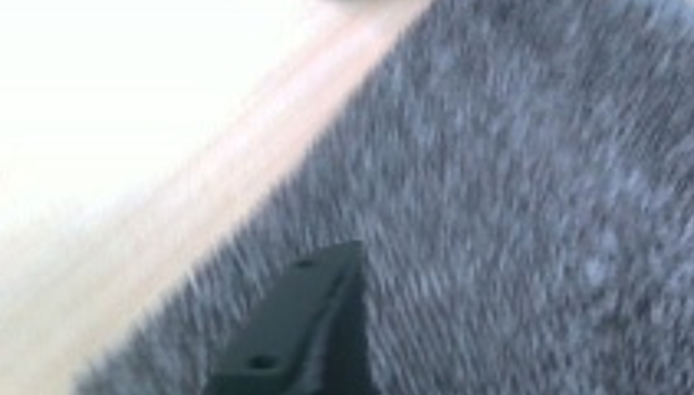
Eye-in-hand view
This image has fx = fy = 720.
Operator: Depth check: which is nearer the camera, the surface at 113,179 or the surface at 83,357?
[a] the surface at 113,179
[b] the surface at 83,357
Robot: b
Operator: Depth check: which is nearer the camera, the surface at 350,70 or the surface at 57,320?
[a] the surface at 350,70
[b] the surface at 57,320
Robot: b
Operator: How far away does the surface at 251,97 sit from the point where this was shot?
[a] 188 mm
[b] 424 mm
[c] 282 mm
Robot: a
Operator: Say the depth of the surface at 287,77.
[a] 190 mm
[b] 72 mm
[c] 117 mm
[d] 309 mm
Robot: a
